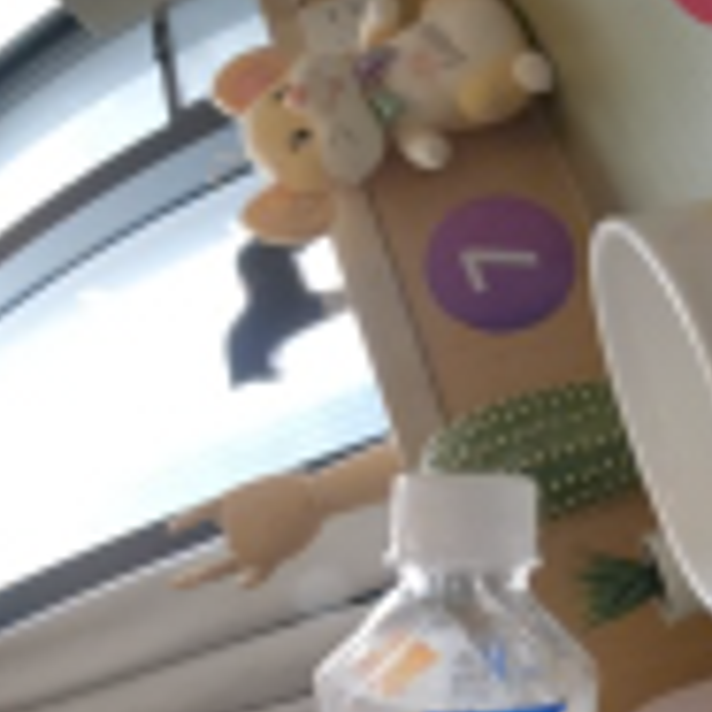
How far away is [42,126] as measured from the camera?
1606 millimetres

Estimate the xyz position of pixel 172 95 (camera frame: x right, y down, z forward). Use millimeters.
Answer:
(-416, -600, 1378)

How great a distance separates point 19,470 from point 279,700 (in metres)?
0.900

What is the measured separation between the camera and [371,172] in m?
0.566

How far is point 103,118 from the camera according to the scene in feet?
4.968

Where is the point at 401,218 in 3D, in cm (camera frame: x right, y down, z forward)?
(3.5, -11.6, 55.1)

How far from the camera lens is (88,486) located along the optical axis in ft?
4.196

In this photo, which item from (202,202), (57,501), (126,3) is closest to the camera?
(126,3)

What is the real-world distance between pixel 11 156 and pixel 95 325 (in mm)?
679

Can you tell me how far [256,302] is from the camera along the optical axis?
2.121 ft

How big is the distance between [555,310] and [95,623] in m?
0.860

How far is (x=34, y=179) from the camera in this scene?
5.044ft

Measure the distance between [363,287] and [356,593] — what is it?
43.1 cm

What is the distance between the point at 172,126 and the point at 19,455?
77.7cm

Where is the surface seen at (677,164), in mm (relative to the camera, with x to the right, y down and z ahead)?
(146, -100, 287)

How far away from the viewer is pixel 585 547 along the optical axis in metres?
0.460

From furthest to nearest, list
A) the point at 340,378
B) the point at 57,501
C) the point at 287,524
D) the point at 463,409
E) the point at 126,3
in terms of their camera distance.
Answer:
the point at 57,501
the point at 340,378
the point at 126,3
the point at 287,524
the point at 463,409

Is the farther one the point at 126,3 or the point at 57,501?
the point at 57,501

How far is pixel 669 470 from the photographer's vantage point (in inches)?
6.70

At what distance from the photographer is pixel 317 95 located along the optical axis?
47.9 cm

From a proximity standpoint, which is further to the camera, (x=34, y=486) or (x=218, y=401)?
(x=34, y=486)

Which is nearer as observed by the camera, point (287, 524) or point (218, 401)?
point (287, 524)

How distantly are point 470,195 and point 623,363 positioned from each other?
0.389 metres
